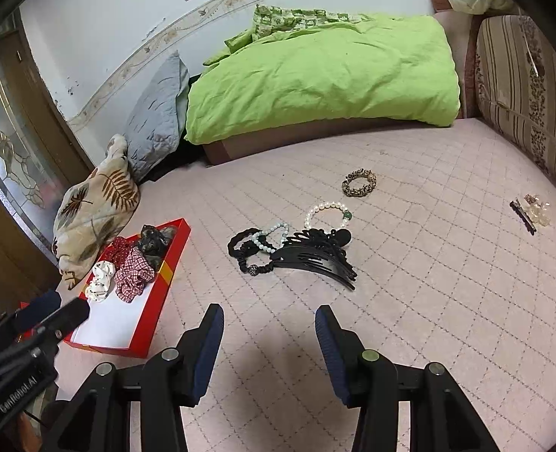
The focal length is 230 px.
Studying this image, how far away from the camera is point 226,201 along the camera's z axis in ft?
1.516

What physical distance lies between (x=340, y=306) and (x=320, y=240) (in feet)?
0.255

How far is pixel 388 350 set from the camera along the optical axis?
0.164m

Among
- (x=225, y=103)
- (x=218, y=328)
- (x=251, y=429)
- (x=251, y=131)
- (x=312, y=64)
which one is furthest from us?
(x=251, y=131)

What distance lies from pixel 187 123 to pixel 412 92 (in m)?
0.556

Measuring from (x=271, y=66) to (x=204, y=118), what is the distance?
0.215 metres

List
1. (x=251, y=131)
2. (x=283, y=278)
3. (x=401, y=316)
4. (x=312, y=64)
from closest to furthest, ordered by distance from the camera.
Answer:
(x=401, y=316), (x=283, y=278), (x=312, y=64), (x=251, y=131)

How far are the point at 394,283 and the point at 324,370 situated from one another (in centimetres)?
11.1

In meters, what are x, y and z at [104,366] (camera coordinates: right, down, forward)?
(-0.064, 0.049, 0.056)

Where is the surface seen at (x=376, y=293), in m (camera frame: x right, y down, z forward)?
(0.099, 0.066, 0.213)

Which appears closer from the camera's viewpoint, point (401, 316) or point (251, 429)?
point (251, 429)

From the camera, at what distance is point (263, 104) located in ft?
1.611

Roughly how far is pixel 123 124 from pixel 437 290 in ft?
4.475

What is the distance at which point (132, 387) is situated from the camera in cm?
5.4

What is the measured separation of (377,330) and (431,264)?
0.097 meters

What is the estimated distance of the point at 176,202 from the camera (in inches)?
22.40

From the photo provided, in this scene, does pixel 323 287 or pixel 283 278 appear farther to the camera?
pixel 283 278

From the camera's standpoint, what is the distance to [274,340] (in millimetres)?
210

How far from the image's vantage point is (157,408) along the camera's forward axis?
0.145 feet

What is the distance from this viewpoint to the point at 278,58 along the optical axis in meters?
0.458

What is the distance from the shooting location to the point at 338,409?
13.9 cm

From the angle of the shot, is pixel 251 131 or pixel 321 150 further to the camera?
pixel 251 131

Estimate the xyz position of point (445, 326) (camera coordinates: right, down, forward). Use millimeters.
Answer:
(154, 85, 156)
